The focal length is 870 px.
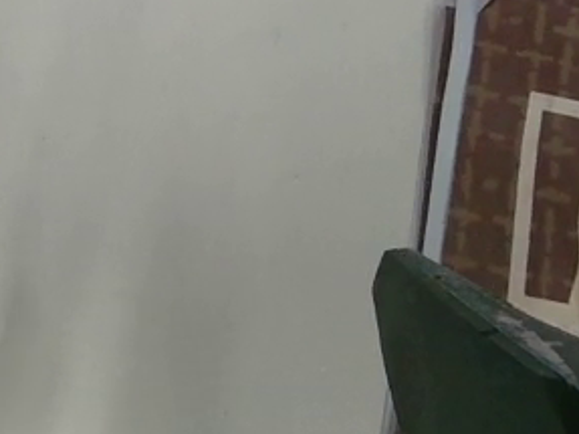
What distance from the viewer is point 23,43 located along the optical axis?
0.253 m

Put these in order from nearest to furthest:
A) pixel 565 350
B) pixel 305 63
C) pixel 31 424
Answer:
pixel 565 350, pixel 31 424, pixel 305 63

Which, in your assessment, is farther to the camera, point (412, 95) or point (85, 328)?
point (412, 95)

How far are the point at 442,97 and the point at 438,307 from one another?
155 mm

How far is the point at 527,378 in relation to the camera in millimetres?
99

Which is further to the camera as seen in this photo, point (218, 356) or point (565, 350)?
point (218, 356)

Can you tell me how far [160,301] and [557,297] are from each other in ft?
0.370

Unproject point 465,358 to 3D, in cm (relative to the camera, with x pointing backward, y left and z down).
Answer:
(-11.6, -2.1, 1.8)

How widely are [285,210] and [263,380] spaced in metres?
0.049

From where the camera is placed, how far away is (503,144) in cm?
27.0

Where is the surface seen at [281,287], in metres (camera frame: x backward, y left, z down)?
(-0.254, 0.003, 0.020)

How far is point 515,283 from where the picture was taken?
264 mm

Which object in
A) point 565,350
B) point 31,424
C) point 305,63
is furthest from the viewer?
point 305,63

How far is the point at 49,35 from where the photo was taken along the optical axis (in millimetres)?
255

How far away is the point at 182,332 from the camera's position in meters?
0.247

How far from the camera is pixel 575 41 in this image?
0.278m

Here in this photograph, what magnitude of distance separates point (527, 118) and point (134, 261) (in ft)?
0.407

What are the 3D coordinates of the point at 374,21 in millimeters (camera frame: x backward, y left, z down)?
(-273, -25, -60)

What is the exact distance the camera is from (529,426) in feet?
0.325

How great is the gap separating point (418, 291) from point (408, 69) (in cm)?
15.1

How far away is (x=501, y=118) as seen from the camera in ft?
0.890

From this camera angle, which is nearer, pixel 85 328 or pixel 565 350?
pixel 565 350

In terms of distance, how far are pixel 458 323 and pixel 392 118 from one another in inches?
6.18
